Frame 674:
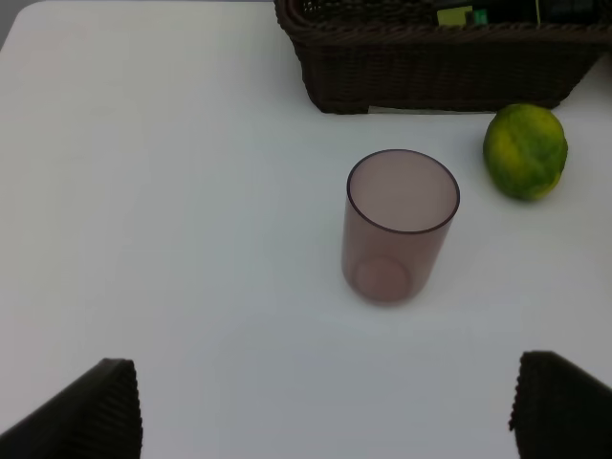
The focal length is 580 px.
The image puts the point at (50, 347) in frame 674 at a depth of 382 mm.
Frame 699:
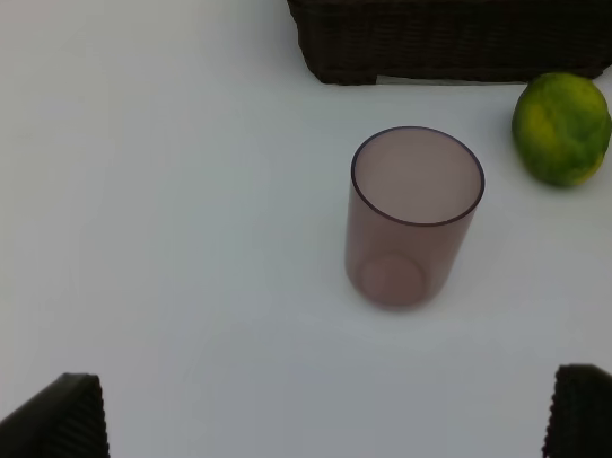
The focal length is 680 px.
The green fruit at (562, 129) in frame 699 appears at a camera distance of 429 mm.
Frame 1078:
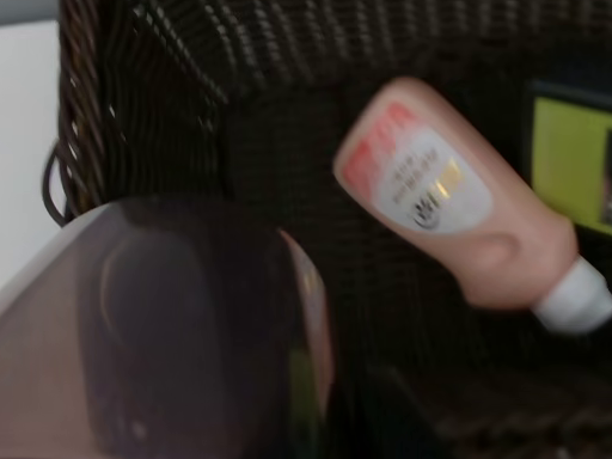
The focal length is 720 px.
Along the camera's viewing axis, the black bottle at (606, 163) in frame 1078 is 259 mm out.
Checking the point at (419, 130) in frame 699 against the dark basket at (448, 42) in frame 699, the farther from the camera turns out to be the dark basket at (448, 42) in frame 699.
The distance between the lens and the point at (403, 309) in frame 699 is 408 mm.
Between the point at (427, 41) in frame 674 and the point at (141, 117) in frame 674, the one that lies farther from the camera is the point at (141, 117) in frame 674.
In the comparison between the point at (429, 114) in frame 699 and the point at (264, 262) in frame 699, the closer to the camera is the point at (264, 262) in frame 699.
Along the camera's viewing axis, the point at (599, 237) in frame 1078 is 289 mm out.
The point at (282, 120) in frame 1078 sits 328 mm from the camera.
